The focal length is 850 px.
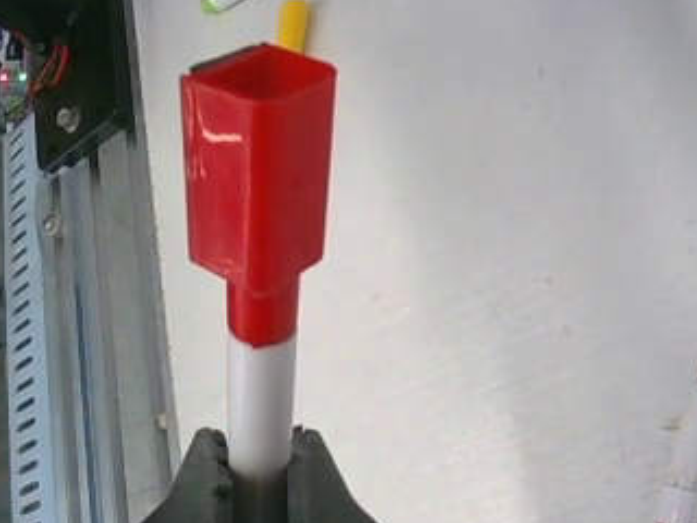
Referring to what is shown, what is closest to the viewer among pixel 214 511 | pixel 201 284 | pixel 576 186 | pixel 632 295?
pixel 214 511

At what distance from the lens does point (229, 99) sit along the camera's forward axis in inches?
3.58

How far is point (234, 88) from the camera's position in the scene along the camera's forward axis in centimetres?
9.2

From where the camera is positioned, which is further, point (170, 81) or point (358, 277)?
point (170, 81)

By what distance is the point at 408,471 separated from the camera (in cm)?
27.8

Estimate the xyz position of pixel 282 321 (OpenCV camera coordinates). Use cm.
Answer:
(-0.9, 0.8, 10.7)

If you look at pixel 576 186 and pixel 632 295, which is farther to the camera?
pixel 576 186

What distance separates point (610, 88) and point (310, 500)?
20.8 centimetres

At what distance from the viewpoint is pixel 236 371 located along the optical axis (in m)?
0.111

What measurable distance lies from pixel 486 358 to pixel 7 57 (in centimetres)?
38.0

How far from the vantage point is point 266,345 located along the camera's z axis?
0.108m

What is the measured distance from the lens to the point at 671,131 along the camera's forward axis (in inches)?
10.25

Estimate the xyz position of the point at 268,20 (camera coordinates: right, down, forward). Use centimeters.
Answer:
(-3.5, -10.4, 38.0)

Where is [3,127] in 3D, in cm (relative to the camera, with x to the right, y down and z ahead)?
(-21.0, -8.1, 50.9)

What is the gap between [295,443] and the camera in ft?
0.434

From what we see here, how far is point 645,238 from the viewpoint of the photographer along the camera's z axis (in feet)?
0.836

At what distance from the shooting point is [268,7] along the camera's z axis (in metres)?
0.383

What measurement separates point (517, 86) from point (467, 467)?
12.8 centimetres

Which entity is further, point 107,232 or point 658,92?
point 107,232

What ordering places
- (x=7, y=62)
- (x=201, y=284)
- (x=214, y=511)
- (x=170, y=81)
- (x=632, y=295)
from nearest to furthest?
(x=214, y=511) < (x=632, y=295) < (x=201, y=284) < (x=170, y=81) < (x=7, y=62)

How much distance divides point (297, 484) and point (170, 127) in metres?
0.316

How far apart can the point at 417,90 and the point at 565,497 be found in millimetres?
155

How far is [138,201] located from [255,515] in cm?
30.8
